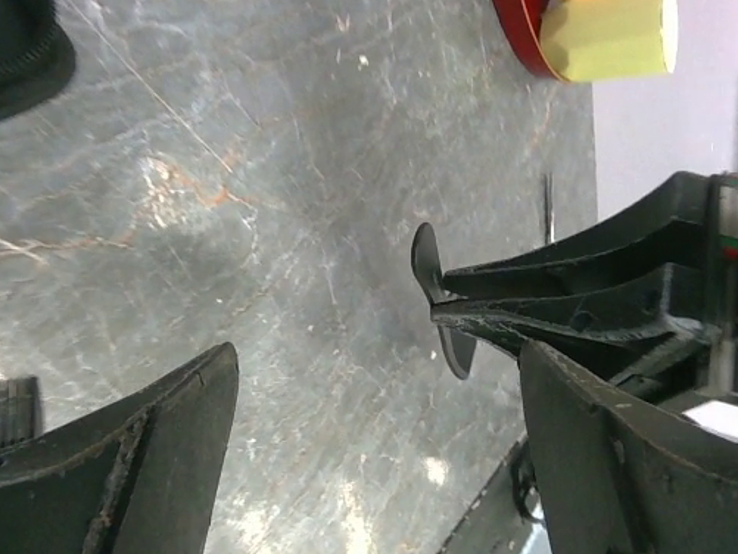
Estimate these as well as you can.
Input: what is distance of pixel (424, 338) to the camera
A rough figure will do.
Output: About 40 centimetres from the camera.
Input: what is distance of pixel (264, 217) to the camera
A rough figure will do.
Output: About 27 centimetres from the camera.
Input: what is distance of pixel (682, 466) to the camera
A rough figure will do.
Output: About 7 centimetres from the camera.
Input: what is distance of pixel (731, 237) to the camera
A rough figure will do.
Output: About 18 centimetres from the camera.
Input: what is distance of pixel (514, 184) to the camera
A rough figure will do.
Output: About 53 centimetres from the camera.
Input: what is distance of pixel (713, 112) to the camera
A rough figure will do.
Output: About 69 centimetres from the camera.
